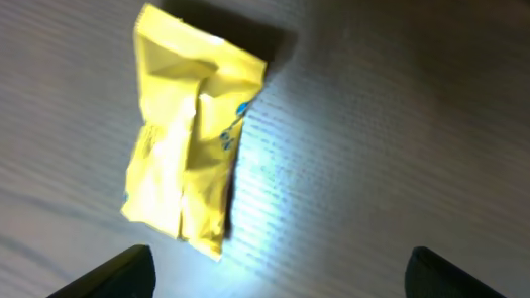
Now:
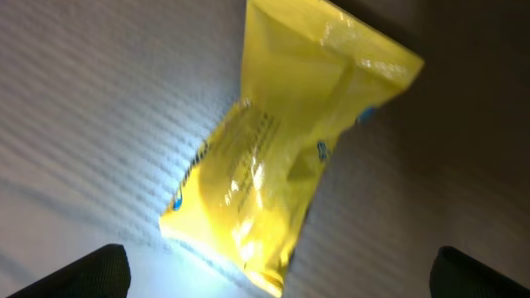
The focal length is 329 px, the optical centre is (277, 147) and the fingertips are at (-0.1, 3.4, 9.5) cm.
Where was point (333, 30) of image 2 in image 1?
[196, 46]
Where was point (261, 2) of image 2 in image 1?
[144, 32]
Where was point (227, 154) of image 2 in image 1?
[144, 155]
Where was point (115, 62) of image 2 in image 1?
[61, 92]
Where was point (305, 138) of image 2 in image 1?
[193, 136]
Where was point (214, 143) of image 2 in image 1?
[137, 147]
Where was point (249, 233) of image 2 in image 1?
[180, 214]
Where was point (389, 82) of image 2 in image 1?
[247, 80]
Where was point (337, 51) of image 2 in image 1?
[203, 61]
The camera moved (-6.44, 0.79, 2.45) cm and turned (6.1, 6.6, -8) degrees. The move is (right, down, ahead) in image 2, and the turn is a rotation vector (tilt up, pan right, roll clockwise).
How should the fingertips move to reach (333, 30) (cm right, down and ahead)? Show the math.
Same point in image 1: (196, 46)
Lens distortion: small
Without the rotation = (196, 46) rotated by (-6.1, -6.6, 8) degrees = (170, 68)
Shift in x = 170 − 333 = -163 px
Pixels from centre = 170 − 277 = -107 px
Depth = (focal length × move right − pixels from centre × move ahead) ÷ shift = (329 × (-6.44) − (-107) × 2.45) ÷ (-163) = (-2118.76 − (-262.15)) ÷ (-163) = -1856.61 ÷ (-163) = 11.4 cm
Right of the camera = (x − centre x) × depth ÷ focal length = (333 − 277) × 11.4 ÷ 329 = 1.9 cm
Down from the camera = (y − centre y) × depth ÷ focal length = (30 − 147) × 11.4 ÷ 329 = -4.1 cm
Offset = (right, down, depth) − fingertips = (1.9, -4.1, 11.4) − (-0.1, 3.4, 9.5) = (2.0, -7.5, 1.9) cm
Would the fingertips close on that exact spot? no
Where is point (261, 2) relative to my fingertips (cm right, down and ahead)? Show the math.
Same point in image 1: (144, 32)
Lens distortion: small
Without the rotation = (144, 32) rotated by (-6.1, -6.6, 8) degrees = (119, 45)
Shift in x = 119 − 261 = -142 px
Pixels from centre = 119 − 277 = -158 px
Depth = (focal length × move right − pixels from centre × move ahead) ÷ shift = (329 × (-6.44) − (-158) × 2.45) ÷ (-142) = (-2118.76 − (-387.1)) ÷ (-142) = -1731.66 ÷ (-142) = 12.2 cm
Right of the camera = (x − centre x) × depth ÷ focal length = (261 − 277) × 12.2 ÷ 329 = -0.6 cm
Down from the camera = (y − centre y) × depth ÷ focal length = (2 − 147) × 12.2 ÷ 329 = -5.4 cm
Offset = (right, down, depth) − fingertips = (-0.6, -5.4, 12.2) − (-0.1, 3.4, 9.5) = (-0.5, -8.8, 2.7) cm
Would the fingertips close on that exact spot? no
